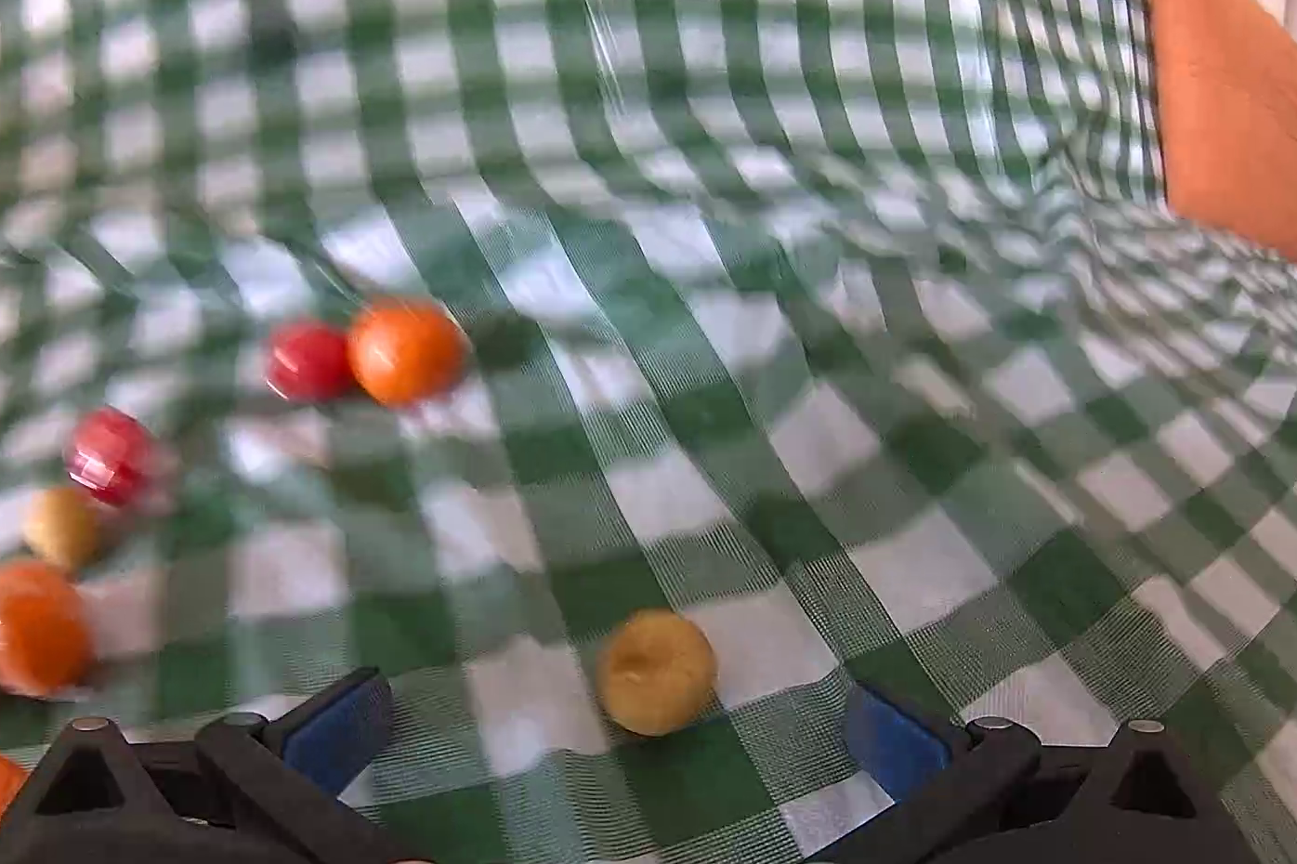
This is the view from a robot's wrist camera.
Assuming the lens faces south, is the red fruit at pixel (307, 359) west or east of the lone yellow-brown fruit at pixel (655, 671)?
east
If the image were spun a whole turn in its own plane, would the red fruit at pixel (307, 359) lie to the left or right of the lone yellow-brown fruit at pixel (655, 671)?
left
When rendering a z-buffer whose values increase with distance from the camera, which has the larger value, the red fruit at pixel (307, 359) or the lone yellow-brown fruit at pixel (655, 671)?
the red fruit
